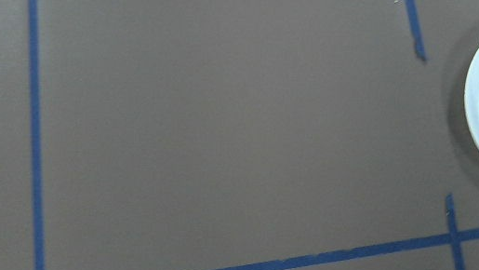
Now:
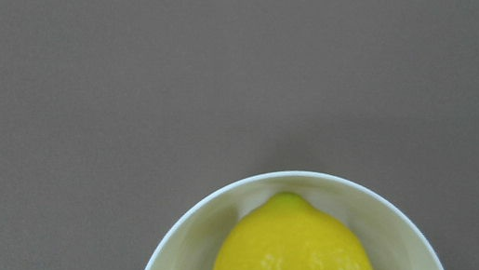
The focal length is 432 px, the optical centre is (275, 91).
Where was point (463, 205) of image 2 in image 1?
out of view
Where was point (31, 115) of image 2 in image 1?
out of view
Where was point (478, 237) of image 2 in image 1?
out of view
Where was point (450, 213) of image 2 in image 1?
out of view
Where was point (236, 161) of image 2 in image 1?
out of view
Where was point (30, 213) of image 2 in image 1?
out of view
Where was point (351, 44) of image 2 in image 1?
out of view
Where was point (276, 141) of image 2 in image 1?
out of view
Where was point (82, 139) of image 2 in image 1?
out of view
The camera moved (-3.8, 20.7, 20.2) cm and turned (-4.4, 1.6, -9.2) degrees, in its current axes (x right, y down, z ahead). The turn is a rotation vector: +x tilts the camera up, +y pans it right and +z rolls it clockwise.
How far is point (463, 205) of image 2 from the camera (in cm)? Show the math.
Match in image 1: out of view, so can't triangulate
Estimated depth ≈ 21.0 cm
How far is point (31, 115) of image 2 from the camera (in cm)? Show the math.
Match in image 1: out of view, so can't triangulate
Estimated depth ≈ 21.0 cm
